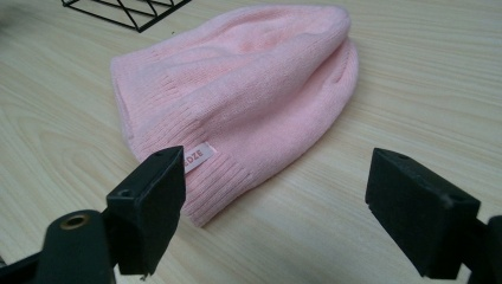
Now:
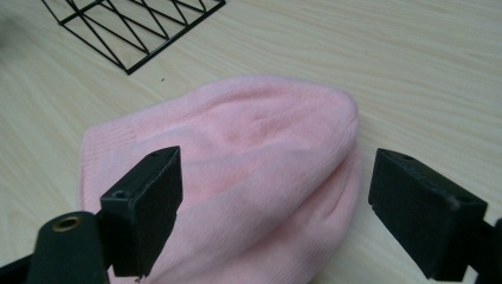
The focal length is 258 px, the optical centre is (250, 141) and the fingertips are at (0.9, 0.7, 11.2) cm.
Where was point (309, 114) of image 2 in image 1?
[310, 24]
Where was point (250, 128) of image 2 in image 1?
[261, 39]
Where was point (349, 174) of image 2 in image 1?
[349, 56]
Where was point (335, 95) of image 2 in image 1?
[329, 7]
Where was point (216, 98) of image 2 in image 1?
[230, 21]
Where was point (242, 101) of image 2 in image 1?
[252, 22]
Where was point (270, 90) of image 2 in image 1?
[275, 11]
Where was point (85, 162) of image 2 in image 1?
[117, 76]
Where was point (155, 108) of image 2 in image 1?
[175, 37]
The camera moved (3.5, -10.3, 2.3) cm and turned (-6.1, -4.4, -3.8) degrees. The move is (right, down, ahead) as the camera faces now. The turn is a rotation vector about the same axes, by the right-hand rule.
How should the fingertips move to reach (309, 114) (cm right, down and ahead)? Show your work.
Same point in image 1: (310, 24)
Lens distortion: small
Corrected for the turn = (310, 24) rotated by (6.1, 4.4, 3.8) degrees = (345, -9)
Disparity in y = -9 - 114 = -123 px
Pixels from centre = -9 - 141 = -150 px
Depth = (focal length * move down - pixels from centre * move ahead) / disparity = (258 * (-10.3) - (-150) * 2.3) / (-123) = (-2657.4 - (-345)) / (-123) = -2312.4 / (-123) = 18.8 cm
Right of the camera = (x - centre x) * depth / focal length = (309 - 250) * 18.8 / 258 = 4.3 cm
Down from the camera = (y - centre y) * depth / focal length = (114 - 141) * 18.8 / 258 = -2.0 cm
Offset = (right, down, depth) - fingertips = (4.3, -2.0, 18.8) - (0.9, 0.7, 11.2) = (3.4, -2.7, 7.6) cm
Between the fingers? no
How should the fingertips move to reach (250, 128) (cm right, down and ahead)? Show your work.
Same point in image 1: (261, 39)
Lens distortion: small
Corrected for the turn = (261, 39) rotated by (6.1, 4.4, 3.8) degrees = (290, 7)
Disparity in y = 7 - 128 = -121 px
Pixels from centre = 7 - 141 = -134 px
Depth = (focal length * move down - pixels from centre * move ahead) / disparity = (258 * (-10.3) - (-134) * 2.3) / (-121) = (-2657.4 - (-308.2)) / (-121) = -2349.2 / (-121) = 19.4 cm
Right of the camera = (x - centre x) * depth / focal length = (250 - 250) * 19.4 / 258 = 0.0 cm
Down from the camera = (y - centre y) * depth / focal length = (128 - 141) * 19.4 / 258 = -1.0 cm
Offset = (right, down, depth) - fingertips = (0.0, -1.0, 19.4) - (0.9, 0.7, 11.2) = (-0.9, -1.7, 8.2) cm
Between the fingers? no
